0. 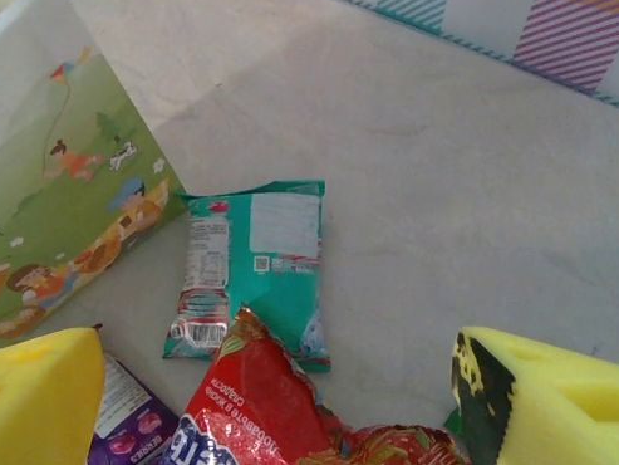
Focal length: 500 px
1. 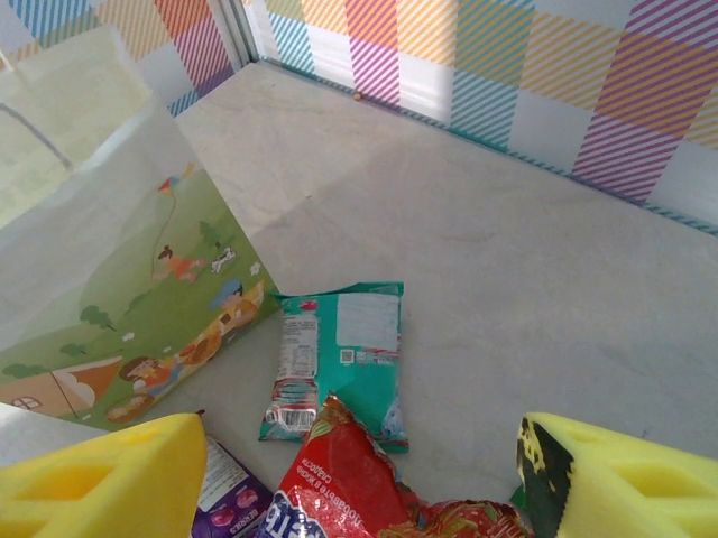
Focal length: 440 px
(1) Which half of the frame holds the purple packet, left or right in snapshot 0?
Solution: left
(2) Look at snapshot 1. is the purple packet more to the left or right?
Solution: left
